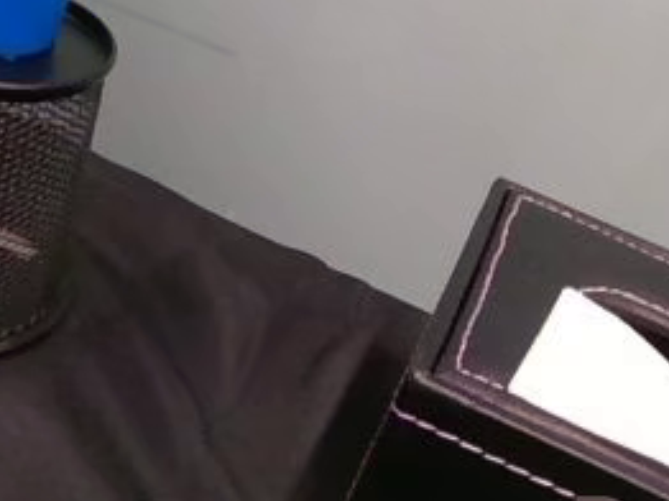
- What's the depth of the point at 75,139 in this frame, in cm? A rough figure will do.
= 29
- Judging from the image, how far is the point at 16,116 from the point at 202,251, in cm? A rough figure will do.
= 14
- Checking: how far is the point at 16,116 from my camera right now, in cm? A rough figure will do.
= 27
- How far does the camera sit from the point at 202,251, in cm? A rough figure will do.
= 40
